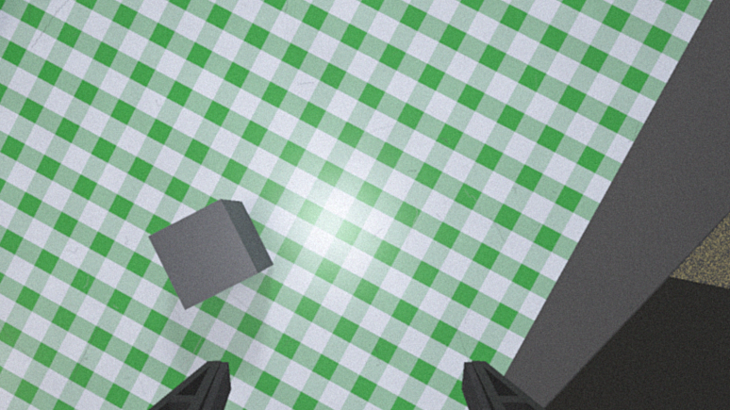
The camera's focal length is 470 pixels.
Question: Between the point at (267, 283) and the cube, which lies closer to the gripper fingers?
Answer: the cube

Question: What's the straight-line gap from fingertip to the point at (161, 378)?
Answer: 7.7 in

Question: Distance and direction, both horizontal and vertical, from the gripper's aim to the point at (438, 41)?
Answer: right 2.1 in / up 3.4 in

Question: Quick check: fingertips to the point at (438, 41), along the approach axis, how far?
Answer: 7.3 in

